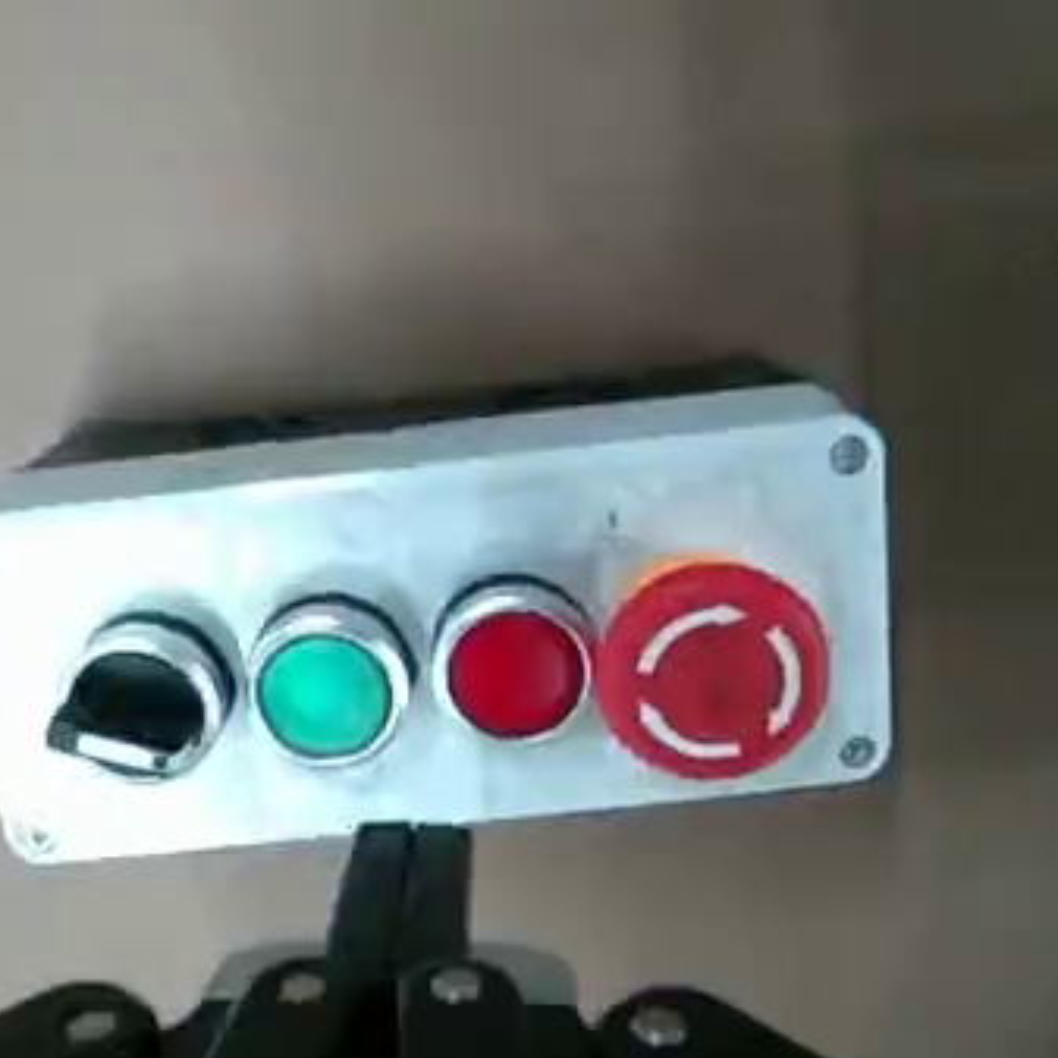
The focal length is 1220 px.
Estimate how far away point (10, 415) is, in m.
0.278
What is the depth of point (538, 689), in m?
0.214
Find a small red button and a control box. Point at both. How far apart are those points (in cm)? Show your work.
Small red button: at (516, 663), depth ≈ 21.3 cm
Control box: at (585, 594), depth ≈ 22.0 cm
Gap in the image plane ≈ 1.7 cm
Depth gap = 22.0 - 21.3 = 0.7 cm
Straight-line distance = √(gap in the image plane² + depth gap²) = √(1.7² + 0.7²) = 1.8 cm
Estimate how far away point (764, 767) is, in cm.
21.0
